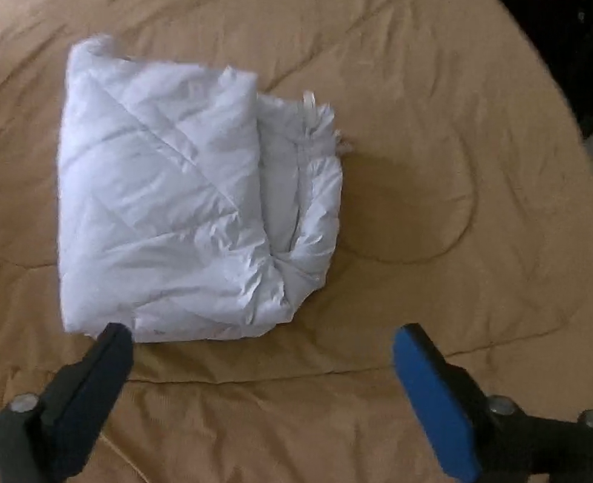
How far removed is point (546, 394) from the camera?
0.40 m

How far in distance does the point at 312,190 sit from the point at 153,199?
0.503 ft

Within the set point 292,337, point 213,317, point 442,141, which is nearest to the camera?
point 213,317

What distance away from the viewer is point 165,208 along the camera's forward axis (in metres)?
0.31

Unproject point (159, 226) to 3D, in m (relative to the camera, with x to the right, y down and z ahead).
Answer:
(-0.119, -0.012, 0.307)

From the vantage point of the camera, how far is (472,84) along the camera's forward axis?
56.9 cm

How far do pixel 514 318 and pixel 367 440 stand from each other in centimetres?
25.7

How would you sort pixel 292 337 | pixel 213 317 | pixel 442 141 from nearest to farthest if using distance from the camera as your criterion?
pixel 213 317 → pixel 292 337 → pixel 442 141

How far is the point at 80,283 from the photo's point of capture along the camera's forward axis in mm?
295

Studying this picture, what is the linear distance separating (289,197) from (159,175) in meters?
0.13

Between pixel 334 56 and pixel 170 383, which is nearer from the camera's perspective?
pixel 170 383

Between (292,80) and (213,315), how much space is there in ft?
1.21

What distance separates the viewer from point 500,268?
45.6cm

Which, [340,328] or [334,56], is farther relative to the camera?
[334,56]

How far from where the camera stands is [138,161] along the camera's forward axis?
1.060ft

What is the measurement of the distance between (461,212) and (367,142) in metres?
0.16

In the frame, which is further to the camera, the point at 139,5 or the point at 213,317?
the point at 139,5

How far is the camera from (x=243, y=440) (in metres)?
0.34

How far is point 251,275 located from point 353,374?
0.575 feet

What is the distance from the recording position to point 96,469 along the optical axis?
0.29 m

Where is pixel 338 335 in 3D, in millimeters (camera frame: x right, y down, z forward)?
(47, 103, 399)

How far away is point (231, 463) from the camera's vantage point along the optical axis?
324 mm

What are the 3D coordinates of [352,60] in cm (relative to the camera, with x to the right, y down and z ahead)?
(9.4, -28.7, 53.8)
